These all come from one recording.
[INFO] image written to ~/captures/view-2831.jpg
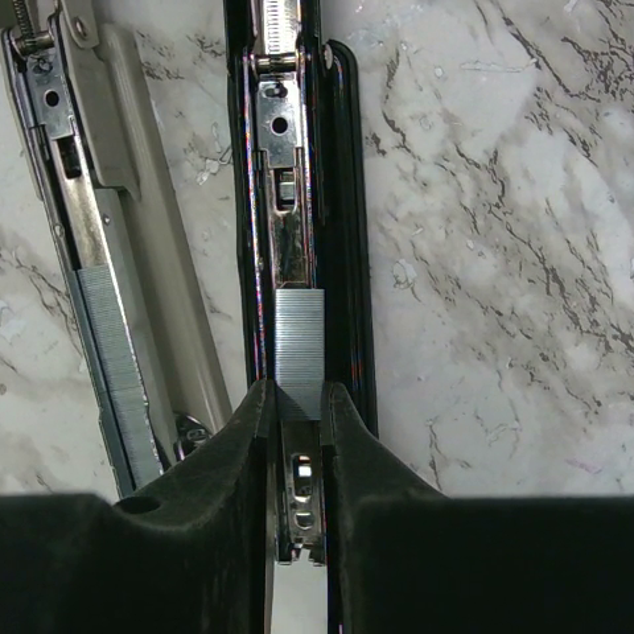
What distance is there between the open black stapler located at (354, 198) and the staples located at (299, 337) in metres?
0.047
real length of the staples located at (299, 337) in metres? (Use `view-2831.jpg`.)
0.030
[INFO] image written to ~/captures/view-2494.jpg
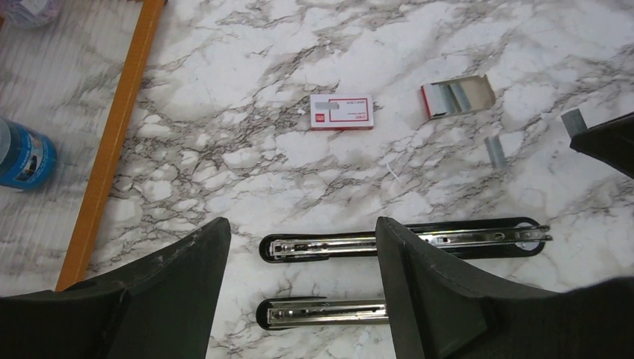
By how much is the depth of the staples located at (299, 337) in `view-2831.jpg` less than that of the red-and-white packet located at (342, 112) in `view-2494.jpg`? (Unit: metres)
0.207
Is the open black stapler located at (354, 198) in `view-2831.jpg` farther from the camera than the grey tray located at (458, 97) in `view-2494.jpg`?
no
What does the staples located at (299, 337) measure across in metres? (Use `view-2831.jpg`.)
0.012
